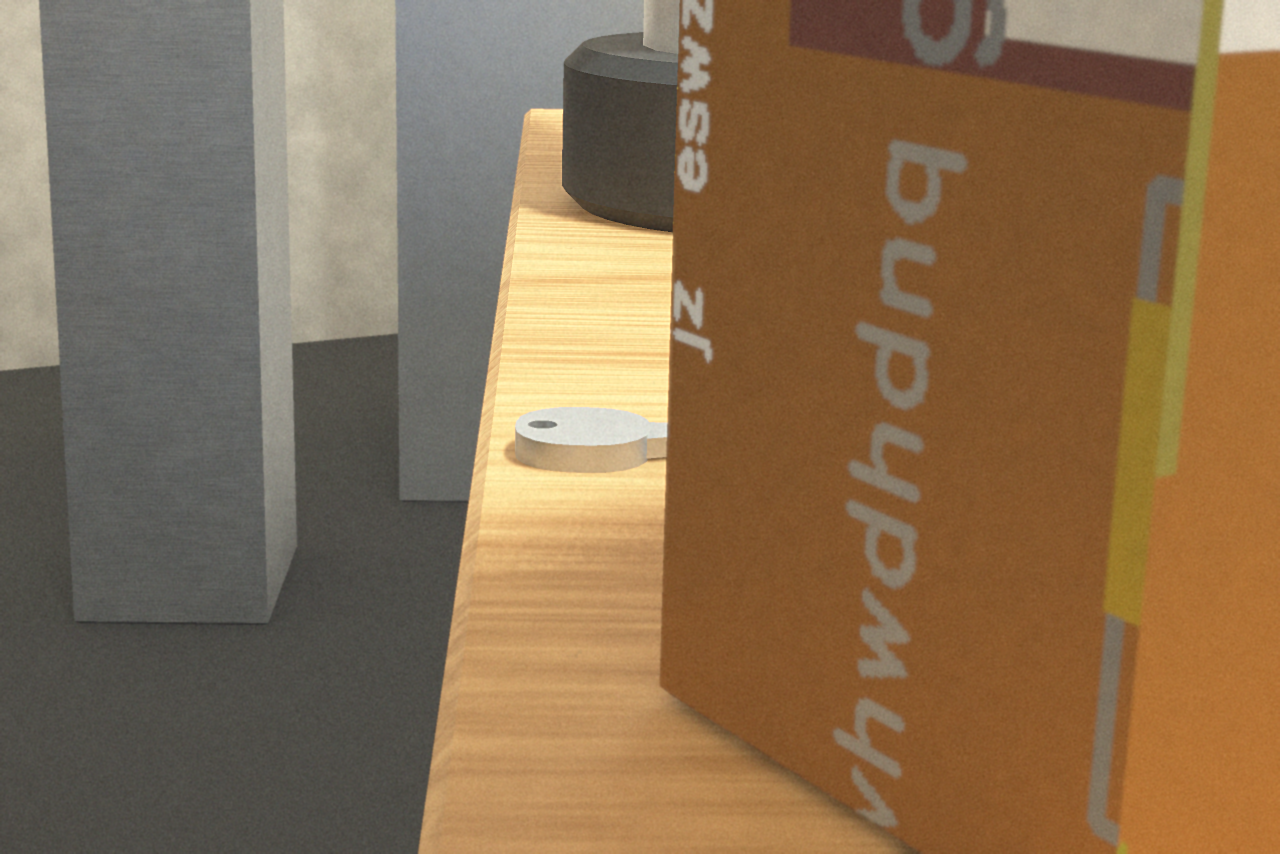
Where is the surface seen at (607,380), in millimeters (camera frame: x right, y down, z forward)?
(-5, -7, 310)

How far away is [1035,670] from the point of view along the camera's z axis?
0.15 m

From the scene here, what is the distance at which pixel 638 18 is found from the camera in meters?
2.27

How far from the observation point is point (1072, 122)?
0.14 metres

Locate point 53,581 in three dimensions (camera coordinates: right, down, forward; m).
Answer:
(-0.617, 0.163, 2.147)

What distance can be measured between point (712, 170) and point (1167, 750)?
0.06 m

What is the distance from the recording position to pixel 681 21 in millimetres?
179

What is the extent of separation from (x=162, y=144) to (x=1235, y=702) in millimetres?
1841

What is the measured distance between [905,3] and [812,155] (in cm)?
1.7

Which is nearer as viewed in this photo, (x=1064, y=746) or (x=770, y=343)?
(x=1064, y=746)

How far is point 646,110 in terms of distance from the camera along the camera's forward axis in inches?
16.40

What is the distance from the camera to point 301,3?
3.01 m

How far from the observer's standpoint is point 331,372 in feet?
9.79

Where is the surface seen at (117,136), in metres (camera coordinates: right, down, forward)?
(-0.486, -0.270, 1.899)

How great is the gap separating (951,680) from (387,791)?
1.59 m

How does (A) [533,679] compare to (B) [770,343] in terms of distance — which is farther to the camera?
(A) [533,679]

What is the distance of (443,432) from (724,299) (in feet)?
7.32

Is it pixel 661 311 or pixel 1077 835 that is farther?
pixel 661 311

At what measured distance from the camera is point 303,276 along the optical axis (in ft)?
10.25

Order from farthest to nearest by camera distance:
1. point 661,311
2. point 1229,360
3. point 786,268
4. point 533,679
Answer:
1. point 661,311
2. point 533,679
3. point 786,268
4. point 1229,360

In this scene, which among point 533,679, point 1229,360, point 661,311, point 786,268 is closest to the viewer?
point 1229,360

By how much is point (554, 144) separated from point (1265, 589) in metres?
0.40

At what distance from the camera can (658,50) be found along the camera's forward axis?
0.44 m
